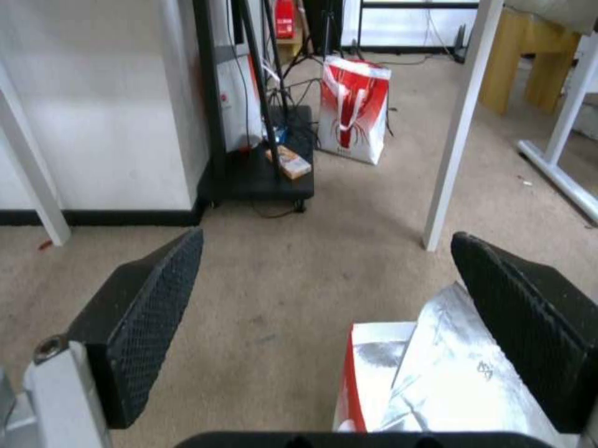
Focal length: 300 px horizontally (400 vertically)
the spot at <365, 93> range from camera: 1.24 meters
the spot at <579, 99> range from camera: 1.15 meters
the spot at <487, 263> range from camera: 0.10 meters
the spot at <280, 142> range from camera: 1.28 meters
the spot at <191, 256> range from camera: 0.10 meters
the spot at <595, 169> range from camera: 1.33 meters
